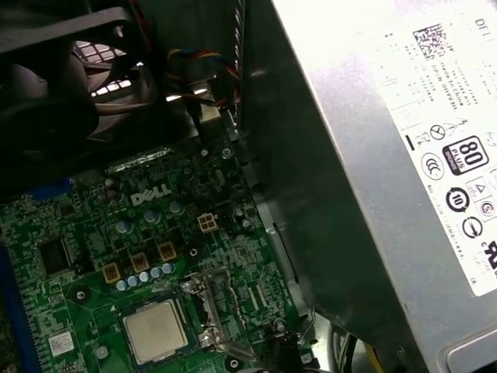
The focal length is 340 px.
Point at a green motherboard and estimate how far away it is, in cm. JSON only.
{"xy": [152, 284], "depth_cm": 21.7}
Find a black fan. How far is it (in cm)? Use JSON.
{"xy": [50, 132], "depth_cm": 13.1}
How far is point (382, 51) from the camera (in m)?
0.10
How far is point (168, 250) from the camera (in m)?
0.22
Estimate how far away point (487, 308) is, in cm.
8.7
